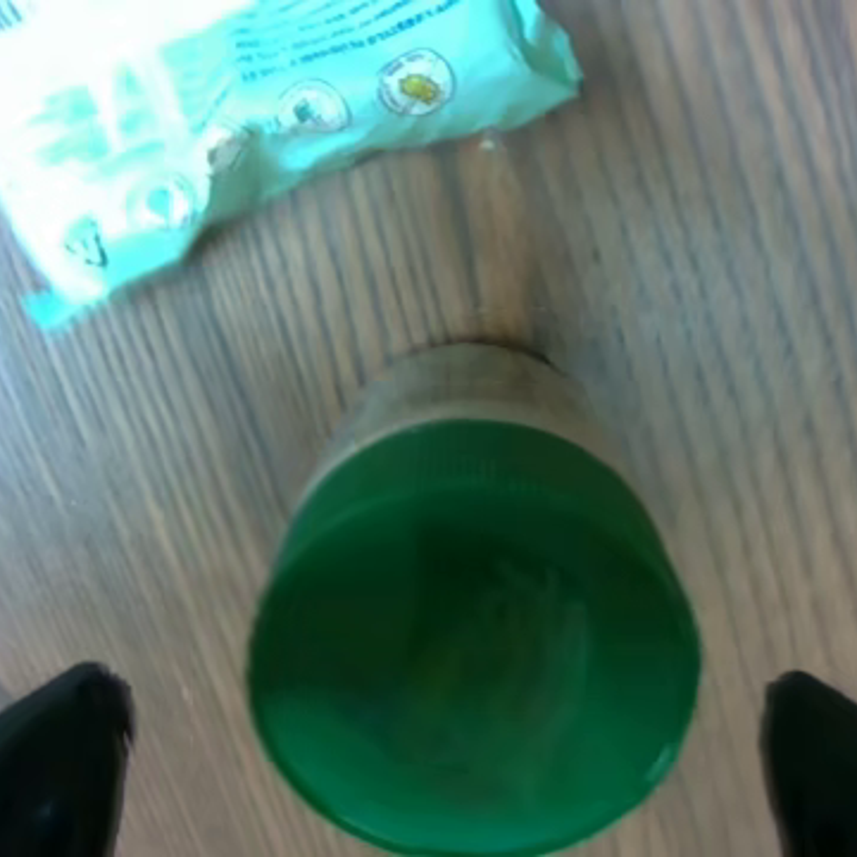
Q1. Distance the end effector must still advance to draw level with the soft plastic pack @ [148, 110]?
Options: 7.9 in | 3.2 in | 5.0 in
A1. 3.2 in

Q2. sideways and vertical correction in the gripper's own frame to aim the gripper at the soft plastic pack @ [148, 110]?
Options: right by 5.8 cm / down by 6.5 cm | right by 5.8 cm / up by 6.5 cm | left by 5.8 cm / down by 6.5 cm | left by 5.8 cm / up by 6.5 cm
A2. left by 5.8 cm / up by 6.5 cm

